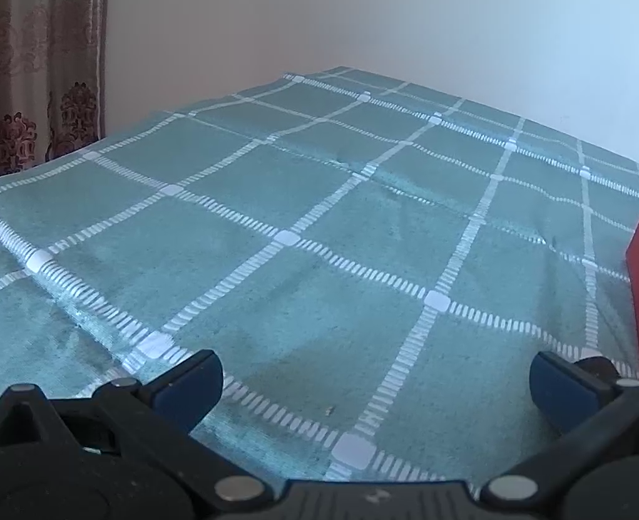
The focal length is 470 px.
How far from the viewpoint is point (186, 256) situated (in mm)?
225

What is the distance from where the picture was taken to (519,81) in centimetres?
72.4

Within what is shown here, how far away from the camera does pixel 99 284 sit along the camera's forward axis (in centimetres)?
19.6

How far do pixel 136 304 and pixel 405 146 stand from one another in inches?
11.07

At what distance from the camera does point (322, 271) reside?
23.2 centimetres

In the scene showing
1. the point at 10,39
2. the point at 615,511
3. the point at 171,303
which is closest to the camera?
the point at 615,511

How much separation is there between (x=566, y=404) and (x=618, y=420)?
0.03 meters

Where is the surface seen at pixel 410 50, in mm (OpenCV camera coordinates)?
(152, -364, 741)

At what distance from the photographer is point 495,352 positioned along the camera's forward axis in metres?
0.20

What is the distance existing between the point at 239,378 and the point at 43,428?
97 mm

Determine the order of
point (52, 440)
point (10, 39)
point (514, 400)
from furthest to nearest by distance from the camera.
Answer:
1. point (10, 39)
2. point (514, 400)
3. point (52, 440)

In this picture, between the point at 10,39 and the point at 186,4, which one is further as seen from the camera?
the point at 186,4

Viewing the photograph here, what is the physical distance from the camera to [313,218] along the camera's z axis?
0.27 meters

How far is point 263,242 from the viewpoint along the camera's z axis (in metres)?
0.24

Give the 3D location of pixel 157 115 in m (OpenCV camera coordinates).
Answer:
(-0.145, -0.124, 0.381)

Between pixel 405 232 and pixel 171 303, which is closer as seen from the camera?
pixel 171 303

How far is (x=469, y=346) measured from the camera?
199 millimetres

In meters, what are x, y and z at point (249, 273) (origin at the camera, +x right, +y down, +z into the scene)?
(-0.034, 0.006, 0.221)

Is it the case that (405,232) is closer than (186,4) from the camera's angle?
Yes

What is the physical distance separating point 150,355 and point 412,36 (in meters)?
0.73

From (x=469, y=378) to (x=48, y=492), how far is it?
0.17 m

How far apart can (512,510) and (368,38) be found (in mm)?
810

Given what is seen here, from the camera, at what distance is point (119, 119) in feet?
2.99
